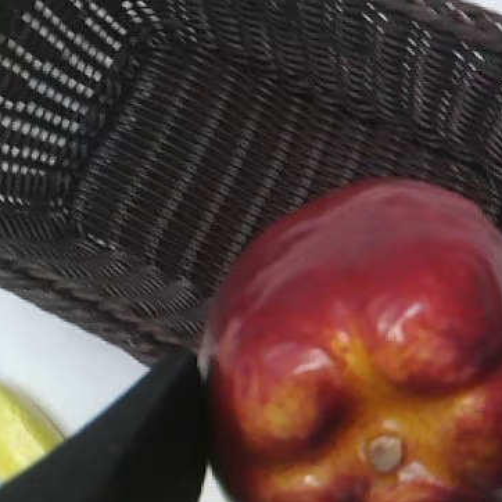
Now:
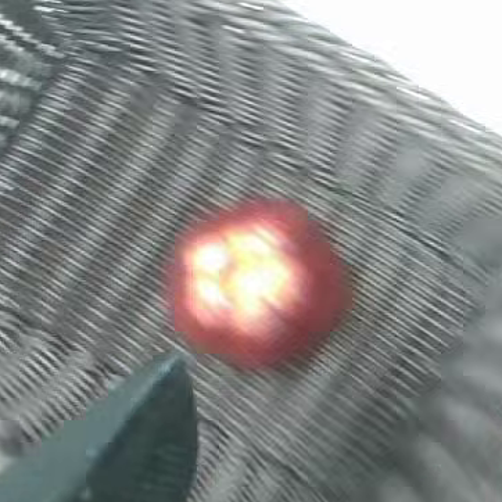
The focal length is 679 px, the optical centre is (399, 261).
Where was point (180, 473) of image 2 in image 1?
on the gripper
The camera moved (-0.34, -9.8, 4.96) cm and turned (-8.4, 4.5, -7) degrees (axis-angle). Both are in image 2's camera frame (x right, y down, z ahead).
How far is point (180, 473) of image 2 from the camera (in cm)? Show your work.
Match in image 1: it moves with the camera, so can't triangulate
Depth ≈ 11.1 cm
